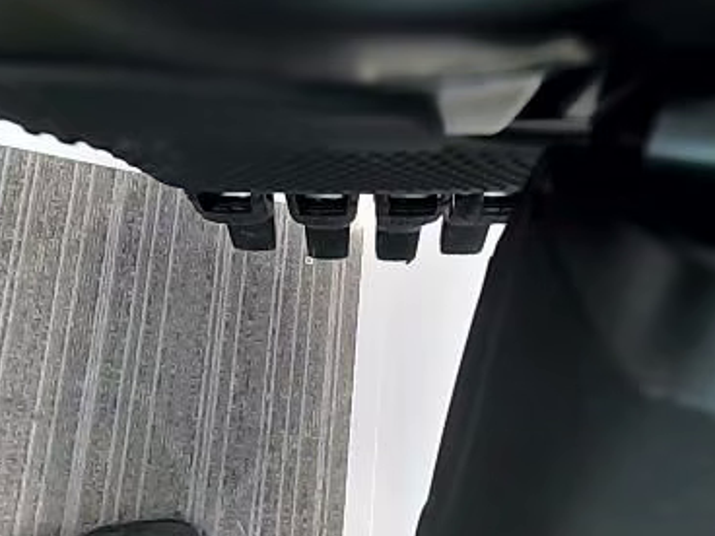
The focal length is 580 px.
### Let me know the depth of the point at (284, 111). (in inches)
2.3in

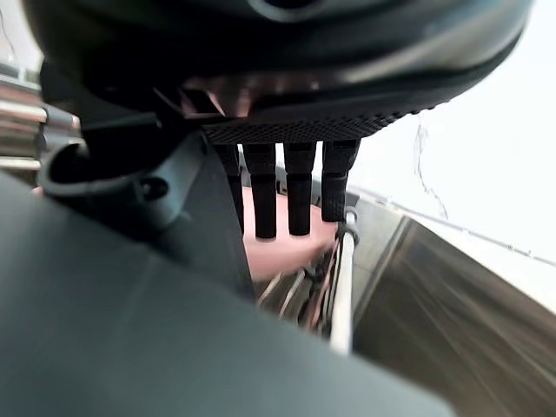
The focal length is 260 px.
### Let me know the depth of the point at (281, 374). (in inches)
1.6in

